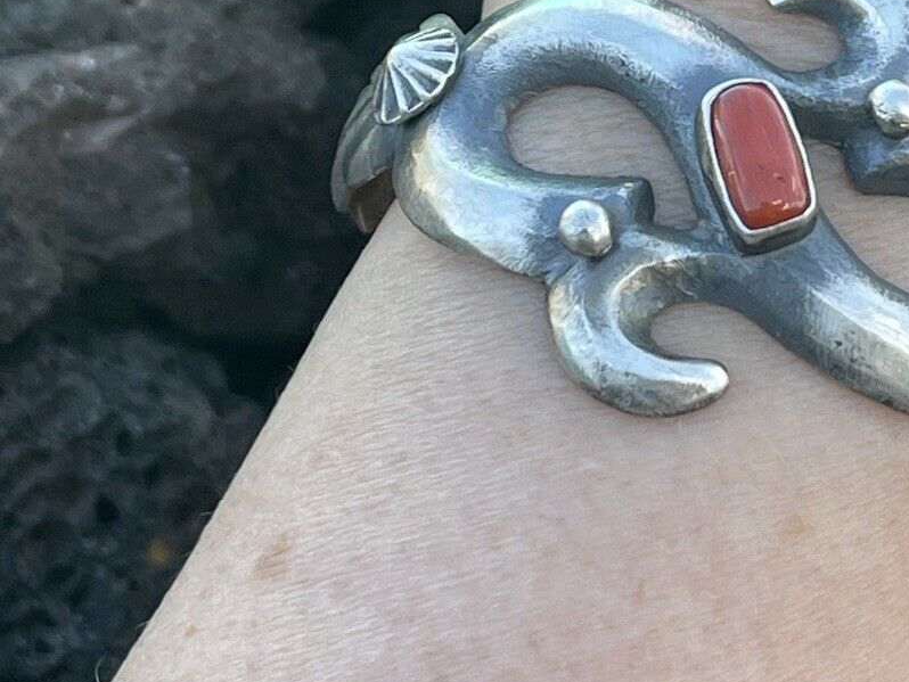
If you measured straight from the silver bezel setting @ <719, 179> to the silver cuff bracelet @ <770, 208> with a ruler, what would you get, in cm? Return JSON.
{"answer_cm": 0.5}

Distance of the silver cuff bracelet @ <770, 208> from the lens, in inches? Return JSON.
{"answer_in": 7.7}

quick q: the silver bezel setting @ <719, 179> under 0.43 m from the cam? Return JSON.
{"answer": true}

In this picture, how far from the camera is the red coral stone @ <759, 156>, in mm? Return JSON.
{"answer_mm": 196}

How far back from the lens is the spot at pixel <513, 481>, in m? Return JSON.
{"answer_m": 0.193}

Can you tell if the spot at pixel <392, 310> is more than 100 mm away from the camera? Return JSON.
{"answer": true}

